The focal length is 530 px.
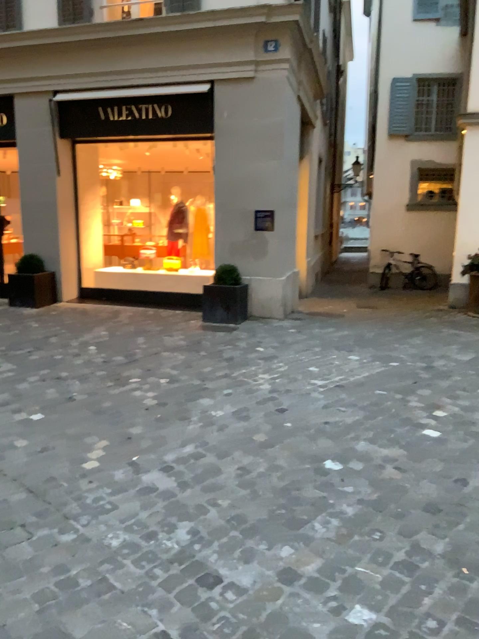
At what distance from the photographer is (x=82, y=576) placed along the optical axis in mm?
2014

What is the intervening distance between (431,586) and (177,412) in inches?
83.2

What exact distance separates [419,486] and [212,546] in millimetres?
1129

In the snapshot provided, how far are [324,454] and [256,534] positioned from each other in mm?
891

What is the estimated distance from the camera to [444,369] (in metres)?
4.86

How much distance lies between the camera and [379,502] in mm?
2535

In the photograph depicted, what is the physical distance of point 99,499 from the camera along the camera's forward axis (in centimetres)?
256

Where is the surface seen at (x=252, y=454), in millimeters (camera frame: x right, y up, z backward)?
(77, -812, -3053)

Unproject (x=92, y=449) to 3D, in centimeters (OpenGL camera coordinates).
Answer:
(-85, -80, -311)

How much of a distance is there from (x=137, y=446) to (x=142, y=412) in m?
0.58

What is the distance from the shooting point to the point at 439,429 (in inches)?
134

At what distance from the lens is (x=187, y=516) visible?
95.0 inches

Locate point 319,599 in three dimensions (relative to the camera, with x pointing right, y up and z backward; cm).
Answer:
(29, -102, -190)

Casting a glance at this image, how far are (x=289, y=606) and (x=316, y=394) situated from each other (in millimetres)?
2304

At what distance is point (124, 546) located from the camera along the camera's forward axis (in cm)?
219

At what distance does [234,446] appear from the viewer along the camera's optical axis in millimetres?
3156

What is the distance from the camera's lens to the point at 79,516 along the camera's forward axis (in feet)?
7.93
